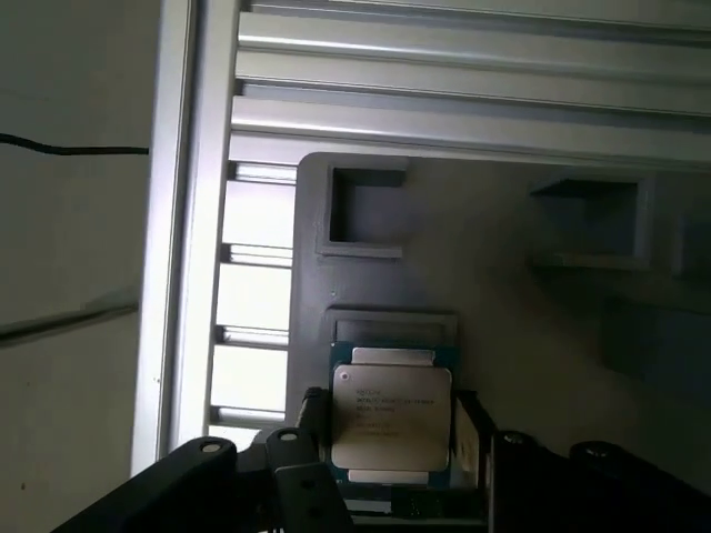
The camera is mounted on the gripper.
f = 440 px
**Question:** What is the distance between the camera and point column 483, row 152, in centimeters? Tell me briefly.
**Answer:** The depth of point column 483, row 152 is 20.7 centimeters.

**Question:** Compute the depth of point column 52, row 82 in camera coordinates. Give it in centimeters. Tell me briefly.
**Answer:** From where the picture was taken, point column 52, row 82 is about 102.4 centimeters away.

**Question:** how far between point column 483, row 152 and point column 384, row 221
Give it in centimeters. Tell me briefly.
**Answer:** Measured point to point, point column 483, row 152 and point column 384, row 221 are 5.8 centimeters apart.

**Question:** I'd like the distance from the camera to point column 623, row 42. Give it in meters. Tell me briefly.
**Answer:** The distance from the camera to point column 623, row 42 is 0.205 meters.

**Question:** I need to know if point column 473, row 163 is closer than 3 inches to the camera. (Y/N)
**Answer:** N

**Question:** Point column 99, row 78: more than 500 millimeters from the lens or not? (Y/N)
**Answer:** Y

